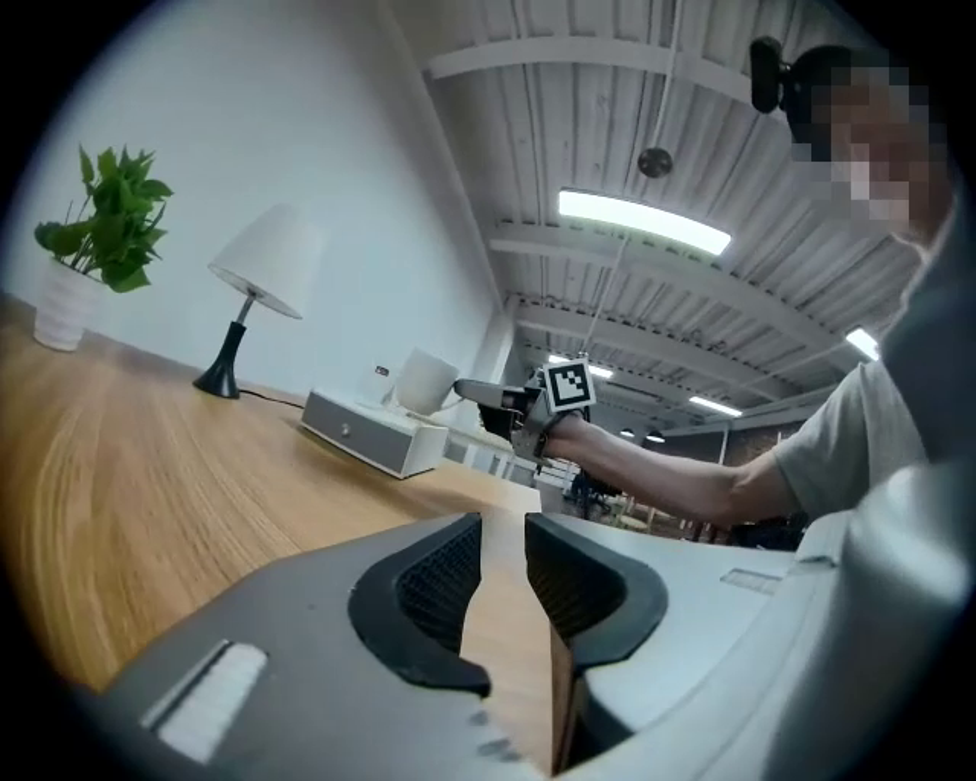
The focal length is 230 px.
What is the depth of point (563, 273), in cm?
255.0
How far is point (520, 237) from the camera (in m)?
2.070
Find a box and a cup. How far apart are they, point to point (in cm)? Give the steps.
Box: at (372, 437), depth ≈ 32.7 cm
Cup: at (424, 379), depth ≈ 30.7 cm
Offset in the image plane ≈ 12.5 cm
Depth offset = 32.7 − 30.7 = 2.0 cm
Distance = √(offset in the image plane² + depth offset²) = √(12.5² + 2.0²) = 12.7 cm
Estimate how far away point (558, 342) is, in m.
3.990
